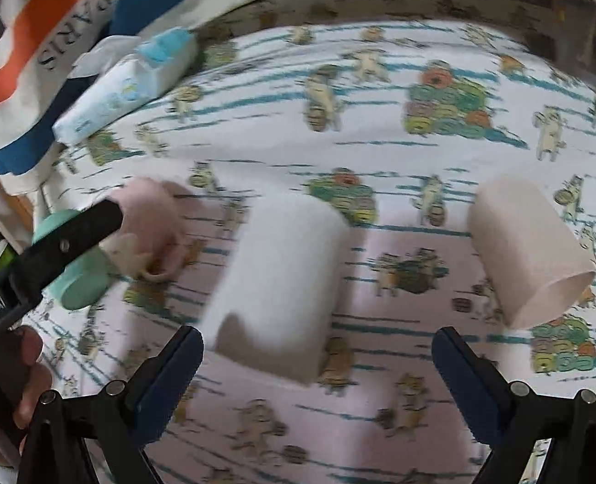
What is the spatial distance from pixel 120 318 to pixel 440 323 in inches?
11.94

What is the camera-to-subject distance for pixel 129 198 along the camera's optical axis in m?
0.251

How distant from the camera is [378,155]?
0.222 meters

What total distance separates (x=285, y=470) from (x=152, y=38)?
417 millimetres

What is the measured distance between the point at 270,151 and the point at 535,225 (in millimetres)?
225

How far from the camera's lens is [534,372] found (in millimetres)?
128

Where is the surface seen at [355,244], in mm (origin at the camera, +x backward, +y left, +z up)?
(-247, -51, -2)

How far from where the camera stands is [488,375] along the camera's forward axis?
0.211 feet

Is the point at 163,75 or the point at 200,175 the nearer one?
the point at 163,75

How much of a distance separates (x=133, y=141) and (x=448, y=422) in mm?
397

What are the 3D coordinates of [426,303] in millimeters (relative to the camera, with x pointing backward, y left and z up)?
(-191, -96, -46)

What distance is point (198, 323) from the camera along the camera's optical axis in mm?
227

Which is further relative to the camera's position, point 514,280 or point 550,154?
point 550,154

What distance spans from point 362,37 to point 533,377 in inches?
12.56

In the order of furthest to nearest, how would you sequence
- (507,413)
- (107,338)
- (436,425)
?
1. (107,338)
2. (436,425)
3. (507,413)

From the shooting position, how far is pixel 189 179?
30.4 cm

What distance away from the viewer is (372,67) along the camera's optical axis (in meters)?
0.173

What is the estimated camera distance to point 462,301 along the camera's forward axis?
183 mm

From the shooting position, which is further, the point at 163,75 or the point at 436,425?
the point at 163,75

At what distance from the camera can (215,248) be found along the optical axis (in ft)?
0.937

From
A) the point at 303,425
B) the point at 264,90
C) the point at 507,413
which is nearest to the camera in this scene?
the point at 507,413

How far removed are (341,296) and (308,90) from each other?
6.47 inches

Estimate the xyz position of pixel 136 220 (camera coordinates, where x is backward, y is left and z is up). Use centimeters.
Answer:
(-24.8, 16.2, 2.2)
